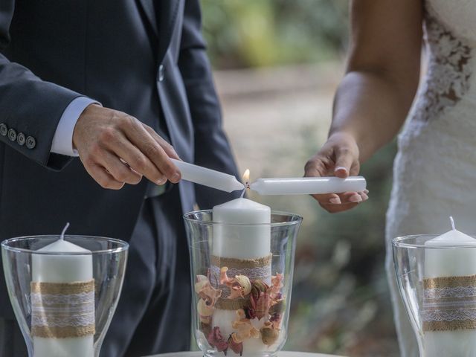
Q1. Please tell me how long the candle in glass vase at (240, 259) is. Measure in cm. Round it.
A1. Approximately 19 cm.

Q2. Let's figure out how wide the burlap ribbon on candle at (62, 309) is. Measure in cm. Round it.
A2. Approximately 7 cm.

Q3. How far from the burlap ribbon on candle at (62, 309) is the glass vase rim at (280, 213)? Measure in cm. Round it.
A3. Approximately 32 cm.

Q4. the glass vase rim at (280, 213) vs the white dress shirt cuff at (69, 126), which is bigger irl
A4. The glass vase rim.

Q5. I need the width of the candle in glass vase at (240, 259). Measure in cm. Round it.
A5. Approximately 7 cm.

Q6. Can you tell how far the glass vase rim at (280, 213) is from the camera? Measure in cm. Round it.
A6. Approximately 167 cm.

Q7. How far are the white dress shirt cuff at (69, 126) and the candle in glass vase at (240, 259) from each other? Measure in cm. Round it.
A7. Approximately 29 cm.

